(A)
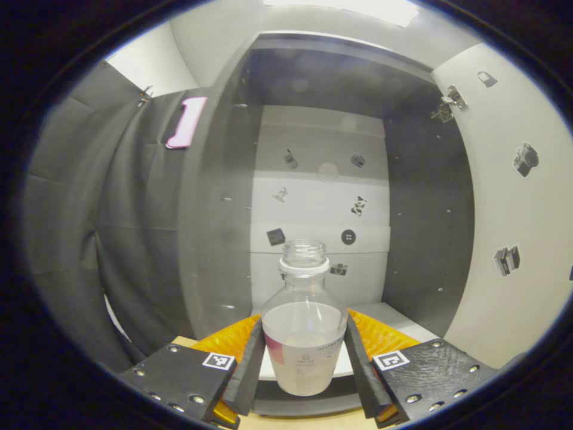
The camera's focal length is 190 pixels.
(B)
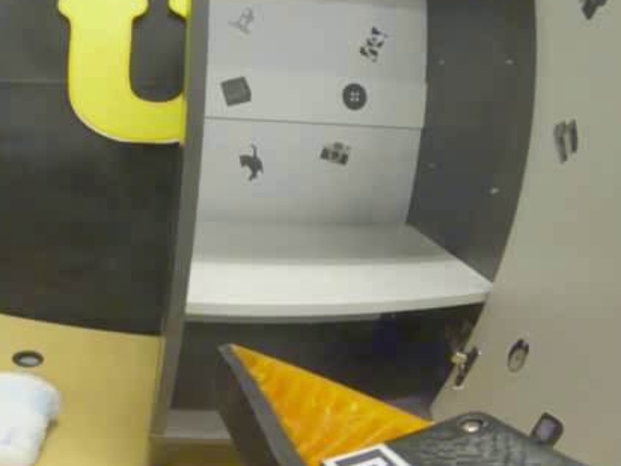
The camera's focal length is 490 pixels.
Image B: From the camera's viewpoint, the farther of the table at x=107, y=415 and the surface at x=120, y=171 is the surface at x=120, y=171.
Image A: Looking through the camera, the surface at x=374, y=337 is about 85 mm away.
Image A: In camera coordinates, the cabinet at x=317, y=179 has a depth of 462 mm.
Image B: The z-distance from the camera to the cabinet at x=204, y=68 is 370 mm.
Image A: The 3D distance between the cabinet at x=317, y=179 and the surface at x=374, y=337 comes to 421 mm.
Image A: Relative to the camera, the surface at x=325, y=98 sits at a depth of 398 mm.
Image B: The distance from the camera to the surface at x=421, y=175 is 763 mm.
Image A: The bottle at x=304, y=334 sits 90 mm from the camera.
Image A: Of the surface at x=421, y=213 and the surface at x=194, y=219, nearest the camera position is the surface at x=194, y=219.
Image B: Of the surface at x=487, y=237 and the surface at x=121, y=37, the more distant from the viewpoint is the surface at x=121, y=37.
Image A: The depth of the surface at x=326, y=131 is 470 mm.
